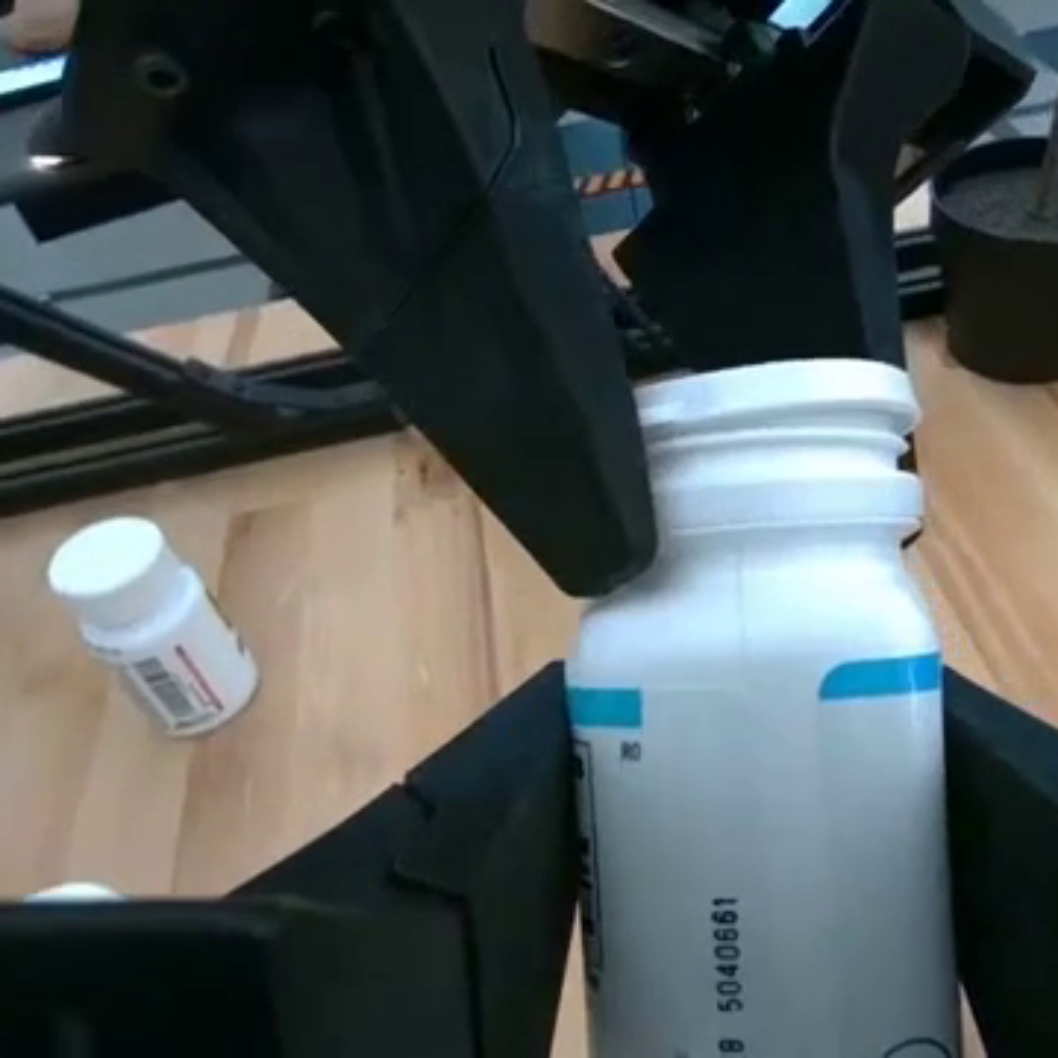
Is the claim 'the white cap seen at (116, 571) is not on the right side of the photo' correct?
yes
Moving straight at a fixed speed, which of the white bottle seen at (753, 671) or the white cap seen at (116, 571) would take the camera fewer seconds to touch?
the white bottle
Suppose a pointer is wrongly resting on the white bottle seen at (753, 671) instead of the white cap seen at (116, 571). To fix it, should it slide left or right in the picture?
left
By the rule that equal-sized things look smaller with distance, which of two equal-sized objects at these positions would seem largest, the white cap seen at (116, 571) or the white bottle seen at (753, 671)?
the white bottle
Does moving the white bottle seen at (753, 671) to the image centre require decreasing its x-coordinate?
yes
